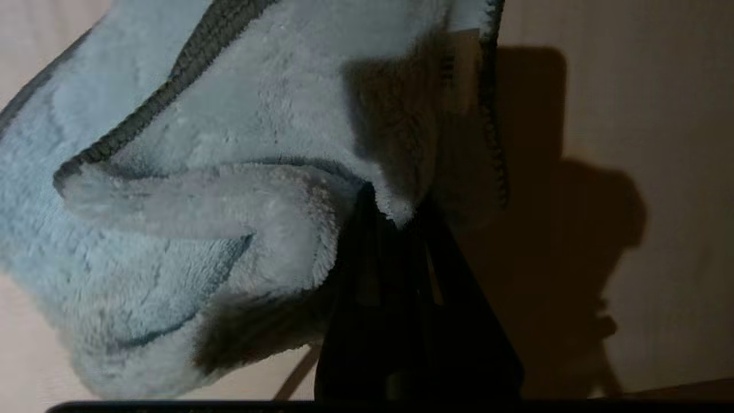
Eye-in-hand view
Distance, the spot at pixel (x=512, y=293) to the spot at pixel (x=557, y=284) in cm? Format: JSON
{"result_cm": 2.2}
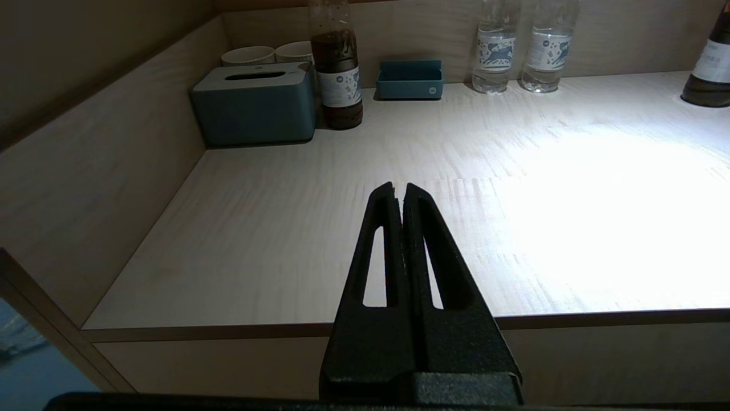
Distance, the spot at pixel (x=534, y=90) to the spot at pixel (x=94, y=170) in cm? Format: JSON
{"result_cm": 65.5}
